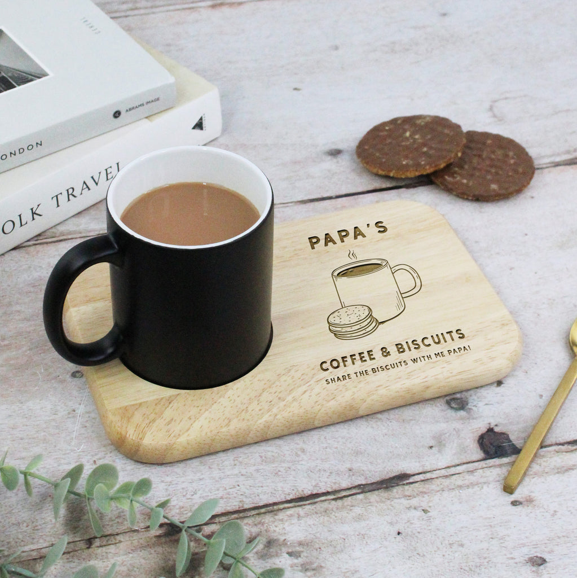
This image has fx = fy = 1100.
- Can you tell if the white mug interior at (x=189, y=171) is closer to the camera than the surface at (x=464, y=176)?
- Yes.
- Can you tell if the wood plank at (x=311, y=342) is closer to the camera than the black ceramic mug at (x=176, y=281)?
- No.
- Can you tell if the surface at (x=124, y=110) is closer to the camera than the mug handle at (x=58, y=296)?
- No.
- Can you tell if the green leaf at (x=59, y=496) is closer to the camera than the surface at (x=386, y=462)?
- Yes.
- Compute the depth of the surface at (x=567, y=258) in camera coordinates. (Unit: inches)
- Approx. 27.6 in.
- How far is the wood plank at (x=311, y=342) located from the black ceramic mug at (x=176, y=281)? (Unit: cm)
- Approx. 11.0 cm.
